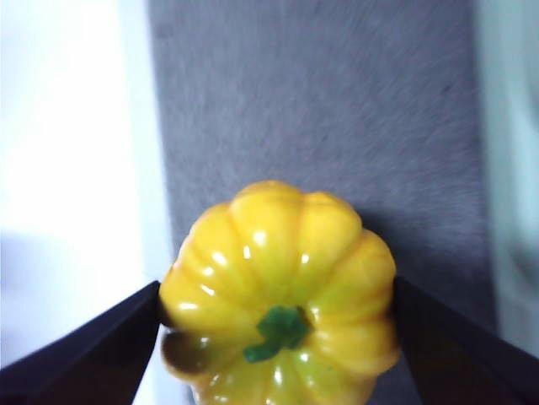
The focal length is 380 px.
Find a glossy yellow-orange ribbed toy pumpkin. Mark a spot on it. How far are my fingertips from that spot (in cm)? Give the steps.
Where the fingertips would meet: at (279, 292), depth ≈ 12.3 cm
Glossy yellow-orange ribbed toy pumpkin: at (282, 324), depth ≈ 10.6 cm
Forward = object depth - fingertip depth = 10.6 - 12.3 = -1.7 cm
Right of the fingertips ≈ 0.1 cm
Down from the fingertips ≈ 0.5 cm
Straight-line distance = sqrt(forward^2 + right^2 + down^2) = sqrt((-1.7)^2 + 0.1^2 + 0.5^2) = 1.8 cm
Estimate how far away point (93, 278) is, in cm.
20.1
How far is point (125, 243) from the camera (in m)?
0.199
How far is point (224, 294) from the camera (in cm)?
10.7
